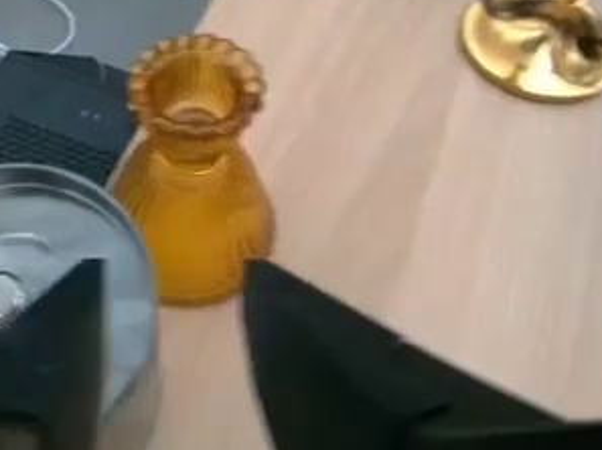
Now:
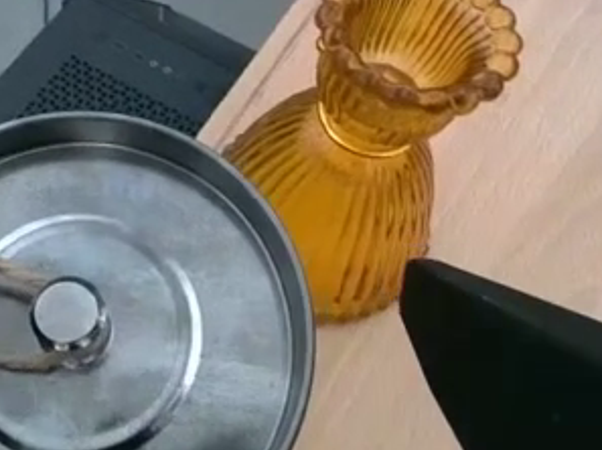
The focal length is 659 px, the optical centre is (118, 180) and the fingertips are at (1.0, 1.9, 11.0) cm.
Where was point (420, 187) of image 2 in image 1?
[247, 190]
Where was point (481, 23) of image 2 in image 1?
[239, 74]
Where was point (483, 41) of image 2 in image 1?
[242, 85]
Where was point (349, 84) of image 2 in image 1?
[158, 131]
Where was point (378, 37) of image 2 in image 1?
[181, 92]
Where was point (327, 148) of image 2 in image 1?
[170, 174]
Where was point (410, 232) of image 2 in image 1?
[250, 225]
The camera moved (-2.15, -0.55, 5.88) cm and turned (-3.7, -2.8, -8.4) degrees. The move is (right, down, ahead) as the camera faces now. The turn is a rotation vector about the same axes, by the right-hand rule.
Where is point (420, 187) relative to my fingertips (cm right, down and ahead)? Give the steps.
In image 1: (247, 190)
Lens distortion: small
Without the rotation = (247, 190) rotated by (3.7, 2.8, 8.4) degrees = (281, 169)
Shift in x = 281 - 420 = -139 px
Pixels from centre = 281 - 118 = 163 px
Depth = (focal length * move right - pixels from centre * move ahead) / shift = (659 * (-2.15) - 163 * 5.88) / (-139) = (-1416.85 - 958.44) / (-139) = -2375.29 / (-139) = 17.1 cm
Right of the camera = (x - centre x) * depth / focal length = (420 - 118) * 17.1 / 659 = 7.8 cm
Down from the camera = (y - centre y) * depth / focal length = (187 - 180) * 17.1 / 659 = 0.2 cm
From the fingertips = (right, down, depth) - fingertips = (7.8, 0.2, 17.1) - (1.0, 1.9, 11.0) = (6.8, -1.7, 6.1) cm
Between the fingers? no
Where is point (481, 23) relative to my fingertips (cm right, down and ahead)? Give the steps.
In image 1: (239, 74)
Lens distortion: small
Without the rotation = (239, 74) rotated by (3.7, 2.8, 8.4) degrees = (292, 50)
Shift in x = 292 - 481 = -189 px
Pixels from centre = 292 - 118 = 174 px
Depth = (focal length * move right - pixels from centre * move ahead) / shift = (659 * (-2.15) - 174 * 5.88) / (-189) = (-1416.85 - 1023.12) / (-189) = -2439.97 / (-189) = 12.9 cm
Right of the camera = (x - centre x) * depth / focal length = (481 - 118) * 12.9 / 659 = 7.1 cm
Down from the camera = (y - centre y) * depth / focal length = (23 - 180) * 12.9 / 659 = -3.1 cm
From the fingertips = (right, down, depth) - fingertips = (7.1, -3.1, 12.9) - (1.0, 1.9, 11.0) = (6.1, -5.0, 1.9) cm
Between the fingers? no
